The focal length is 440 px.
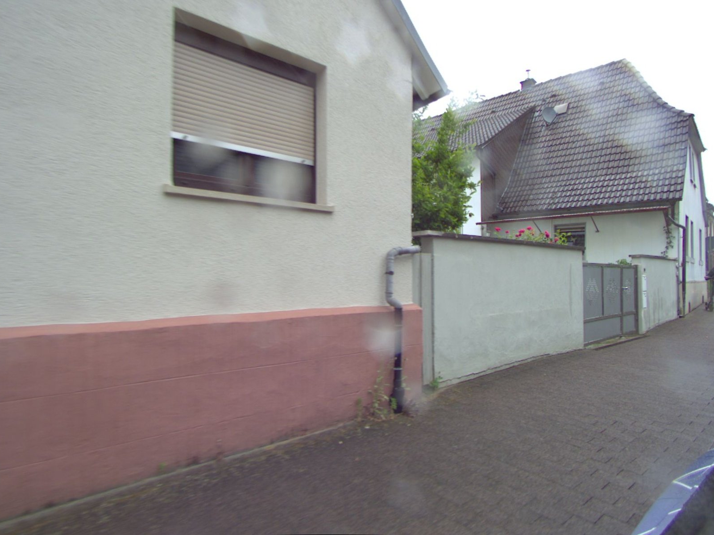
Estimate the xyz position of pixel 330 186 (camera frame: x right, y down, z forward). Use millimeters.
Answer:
(-263, -741, 4205)

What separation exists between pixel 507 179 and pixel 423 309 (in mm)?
14139

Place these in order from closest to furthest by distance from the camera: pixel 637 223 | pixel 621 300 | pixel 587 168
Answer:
pixel 621 300 → pixel 637 223 → pixel 587 168

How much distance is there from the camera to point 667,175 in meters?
13.8

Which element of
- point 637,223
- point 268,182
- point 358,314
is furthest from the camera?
point 637,223

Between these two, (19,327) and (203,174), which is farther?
(203,174)

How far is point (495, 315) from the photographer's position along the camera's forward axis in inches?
245

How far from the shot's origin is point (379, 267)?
4.66 metres

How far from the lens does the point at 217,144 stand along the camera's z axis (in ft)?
11.7

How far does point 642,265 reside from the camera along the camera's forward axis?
10985mm

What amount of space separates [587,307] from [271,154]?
23.8 ft

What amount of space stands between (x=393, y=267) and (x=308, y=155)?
1466 millimetres

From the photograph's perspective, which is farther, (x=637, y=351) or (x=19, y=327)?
(x=637, y=351)

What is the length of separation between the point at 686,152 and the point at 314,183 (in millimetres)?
14580

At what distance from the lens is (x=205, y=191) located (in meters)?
3.32

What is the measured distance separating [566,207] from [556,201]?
0.53 metres

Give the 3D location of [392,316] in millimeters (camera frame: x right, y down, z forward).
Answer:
(360, 485, 4563)

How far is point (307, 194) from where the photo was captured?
426 centimetres

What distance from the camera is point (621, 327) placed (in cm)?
982

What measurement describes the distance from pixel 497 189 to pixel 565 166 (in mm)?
2570

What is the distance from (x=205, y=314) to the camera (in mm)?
3309

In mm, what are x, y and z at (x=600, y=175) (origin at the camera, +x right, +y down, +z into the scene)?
(8148, -2960, 15349)
